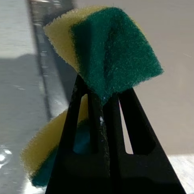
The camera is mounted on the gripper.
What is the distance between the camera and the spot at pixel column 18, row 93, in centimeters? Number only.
40.5
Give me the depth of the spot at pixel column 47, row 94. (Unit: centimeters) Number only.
42.1
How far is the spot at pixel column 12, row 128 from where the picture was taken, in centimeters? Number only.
39.6
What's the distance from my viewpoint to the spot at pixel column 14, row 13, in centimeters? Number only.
41.7
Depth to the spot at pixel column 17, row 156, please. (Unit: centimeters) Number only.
39.4
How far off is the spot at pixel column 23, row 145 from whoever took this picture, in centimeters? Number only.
39.8
